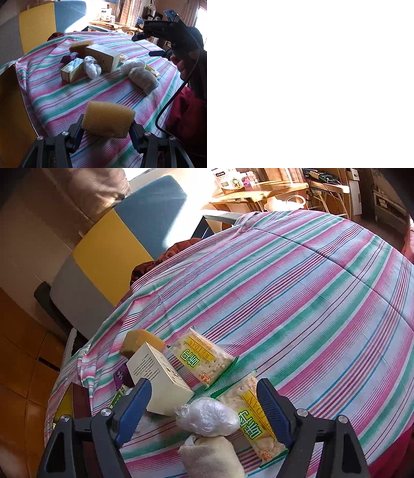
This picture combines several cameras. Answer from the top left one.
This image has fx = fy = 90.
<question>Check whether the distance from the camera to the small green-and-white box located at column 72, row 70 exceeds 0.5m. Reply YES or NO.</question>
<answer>NO.</answer>
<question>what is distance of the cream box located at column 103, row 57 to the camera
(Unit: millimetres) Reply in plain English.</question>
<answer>In camera coordinates, the cream box located at column 103, row 57 has a depth of 236mm.</answer>
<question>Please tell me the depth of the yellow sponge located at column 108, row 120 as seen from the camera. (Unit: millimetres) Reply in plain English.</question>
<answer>The yellow sponge located at column 108, row 120 is at a depth of 84mm.</answer>
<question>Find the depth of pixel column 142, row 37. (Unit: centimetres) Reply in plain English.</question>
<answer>Relative to the camera, pixel column 142, row 37 sits at a depth of 17.5cm.</answer>
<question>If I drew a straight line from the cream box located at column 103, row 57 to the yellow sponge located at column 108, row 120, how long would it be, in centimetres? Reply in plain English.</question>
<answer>The yellow sponge located at column 108, row 120 lies at a distance from the cream box located at column 103, row 57 of about 18.8cm.</answer>
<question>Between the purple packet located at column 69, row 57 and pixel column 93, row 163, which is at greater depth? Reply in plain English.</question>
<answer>Of the purple packet located at column 69, row 57 and pixel column 93, row 163, the one sitting further away is the purple packet located at column 69, row 57.</answer>
